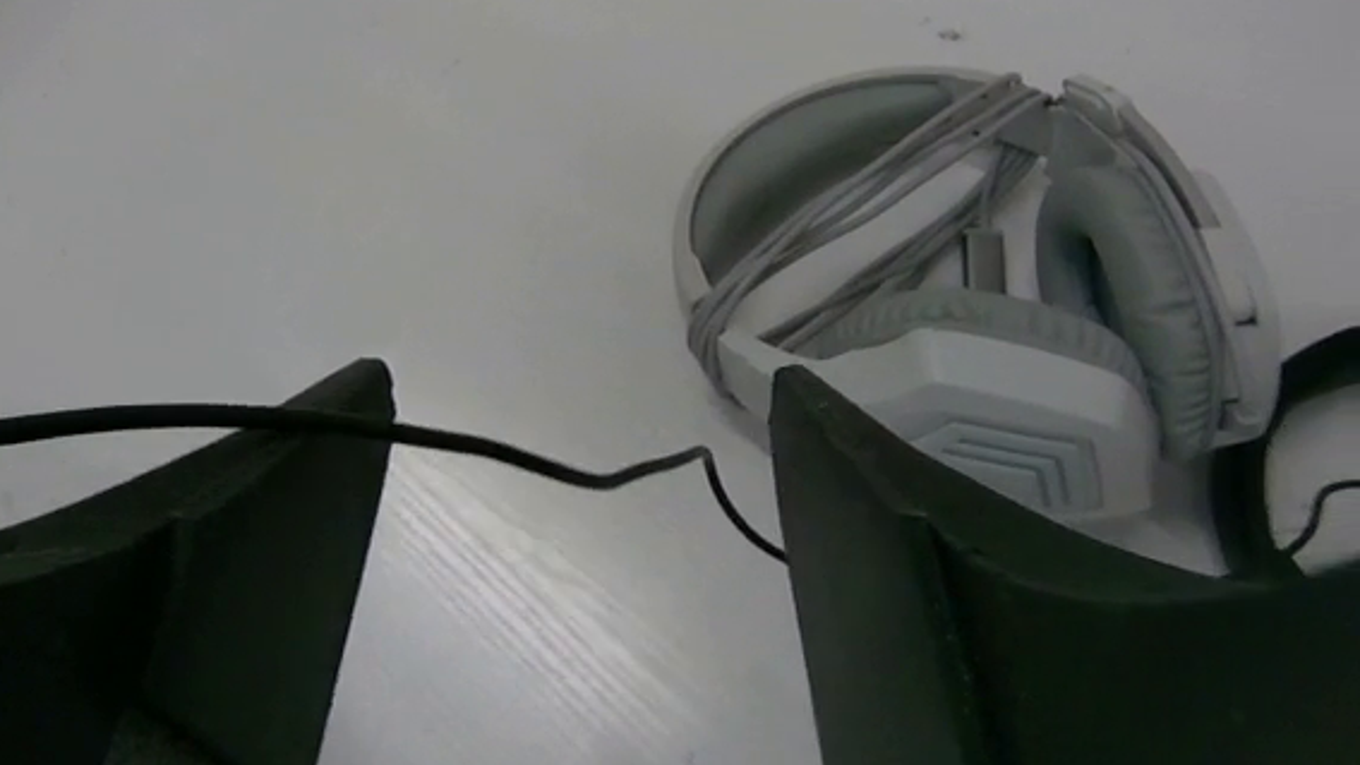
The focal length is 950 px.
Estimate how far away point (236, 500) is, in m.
0.098
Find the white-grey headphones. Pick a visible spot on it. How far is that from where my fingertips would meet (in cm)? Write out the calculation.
Where the fingertips would meet: at (576, 385), depth ≈ 14.9 cm
White-grey headphones: at (1054, 396), depth ≈ 28.8 cm
Ahead = object depth - fingertip depth = 28.8 - 14.9 = 13.9 cm
Right of the fingertips ≈ 14.1 cm
Down from the fingertips ≈ 2.2 cm
Distance = √(ahead² + right² + down²) = √(13.9² + 14.1² + 2.2²) = 19.9 cm
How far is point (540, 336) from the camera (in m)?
0.421
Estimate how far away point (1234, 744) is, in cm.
4.9
